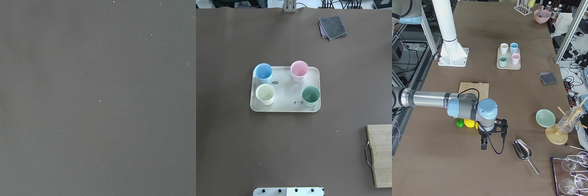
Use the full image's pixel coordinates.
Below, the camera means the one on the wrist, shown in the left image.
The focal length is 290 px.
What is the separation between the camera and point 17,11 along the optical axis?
38.6cm

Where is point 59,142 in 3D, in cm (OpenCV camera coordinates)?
(-5.1, 6.0, 37.9)

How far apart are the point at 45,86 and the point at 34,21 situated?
0.298 feet

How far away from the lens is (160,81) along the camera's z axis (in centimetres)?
38.8

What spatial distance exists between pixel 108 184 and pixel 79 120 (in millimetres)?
91

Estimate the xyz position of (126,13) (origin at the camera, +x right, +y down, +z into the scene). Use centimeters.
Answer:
(3.7, -11.2, 39.1)

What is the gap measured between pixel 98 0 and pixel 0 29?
13.8cm

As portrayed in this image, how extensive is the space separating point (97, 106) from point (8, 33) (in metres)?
0.16

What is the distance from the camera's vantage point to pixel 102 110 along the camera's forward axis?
0.38 m

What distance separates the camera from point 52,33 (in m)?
0.39

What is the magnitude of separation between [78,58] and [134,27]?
0.276 ft

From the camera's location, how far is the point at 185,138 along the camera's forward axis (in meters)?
0.39

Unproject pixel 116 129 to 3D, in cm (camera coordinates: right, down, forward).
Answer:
(2.4, 4.1, 38.3)

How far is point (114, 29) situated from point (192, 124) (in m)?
0.16

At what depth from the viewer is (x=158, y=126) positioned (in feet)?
1.26

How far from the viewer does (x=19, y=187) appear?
374mm

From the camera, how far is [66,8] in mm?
389

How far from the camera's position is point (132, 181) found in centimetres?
38.0
